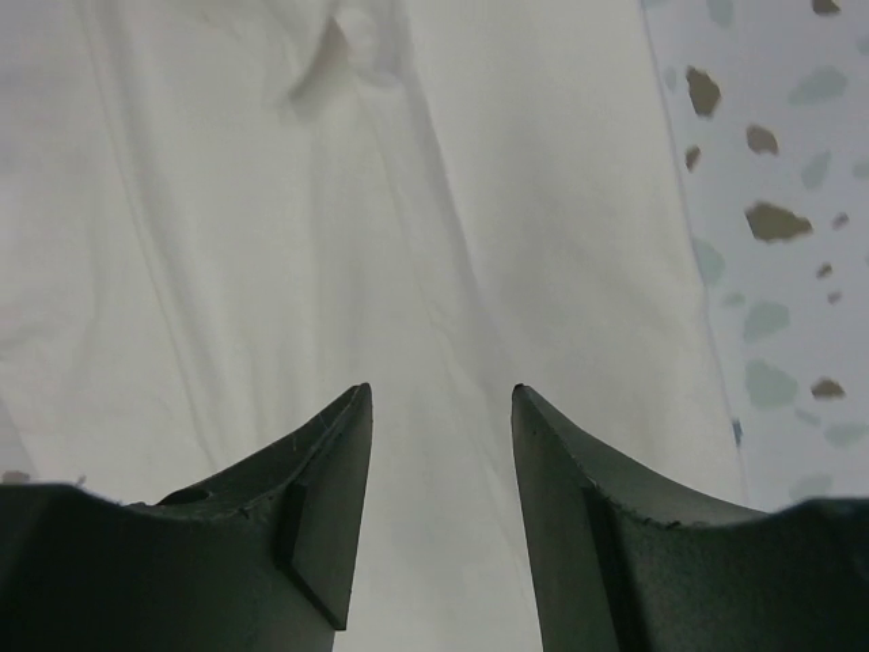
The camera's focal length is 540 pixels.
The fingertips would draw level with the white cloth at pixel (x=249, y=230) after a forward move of 108 mm.
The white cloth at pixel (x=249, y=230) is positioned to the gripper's left.
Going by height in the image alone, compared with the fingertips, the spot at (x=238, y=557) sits lower.
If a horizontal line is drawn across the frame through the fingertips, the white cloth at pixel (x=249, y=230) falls above it.
